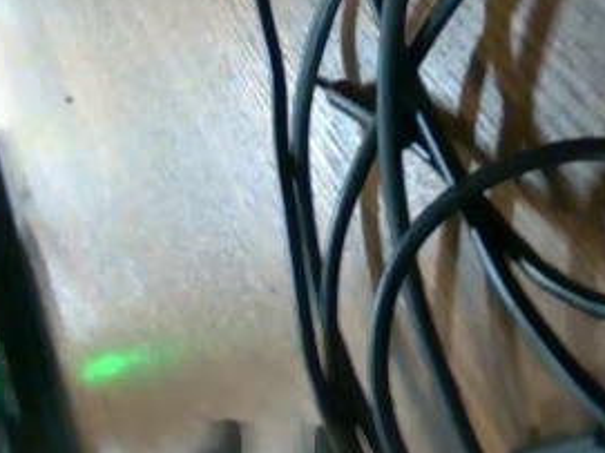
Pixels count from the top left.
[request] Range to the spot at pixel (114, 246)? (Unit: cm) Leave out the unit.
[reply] 28.6
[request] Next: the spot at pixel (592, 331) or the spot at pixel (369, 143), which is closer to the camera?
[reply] spot at pixel (592, 331)
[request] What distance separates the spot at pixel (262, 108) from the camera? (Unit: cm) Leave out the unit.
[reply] 18.5
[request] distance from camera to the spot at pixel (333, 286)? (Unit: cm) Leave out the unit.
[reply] 15.8
